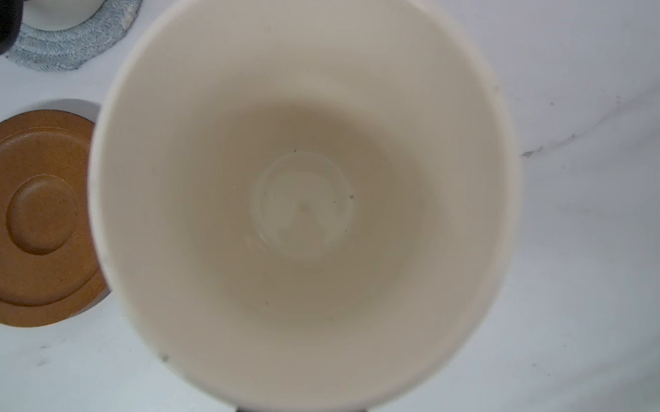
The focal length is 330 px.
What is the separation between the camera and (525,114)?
19.8 centimetres

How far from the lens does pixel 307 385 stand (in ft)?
0.214

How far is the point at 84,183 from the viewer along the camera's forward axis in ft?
0.550

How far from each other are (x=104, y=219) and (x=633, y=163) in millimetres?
253

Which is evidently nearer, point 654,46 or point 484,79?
point 484,79

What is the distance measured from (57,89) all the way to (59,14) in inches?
1.54

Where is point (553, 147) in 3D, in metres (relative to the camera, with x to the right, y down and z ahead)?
(0.123, -0.031, 0.197)

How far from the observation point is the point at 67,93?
0.179 m

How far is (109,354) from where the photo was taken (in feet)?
0.559

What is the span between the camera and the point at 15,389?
0.542ft

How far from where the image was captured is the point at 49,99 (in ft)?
0.585

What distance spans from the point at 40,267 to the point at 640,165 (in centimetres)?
32.9

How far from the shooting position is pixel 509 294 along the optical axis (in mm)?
189

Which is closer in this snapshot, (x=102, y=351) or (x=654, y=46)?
(x=102, y=351)

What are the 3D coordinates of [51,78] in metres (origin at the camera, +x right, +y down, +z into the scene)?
(-0.167, -0.071, 0.179)

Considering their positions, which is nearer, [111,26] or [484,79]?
[484,79]

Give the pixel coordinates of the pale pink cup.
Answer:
(302, 191)

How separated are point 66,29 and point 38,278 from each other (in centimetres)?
13.4
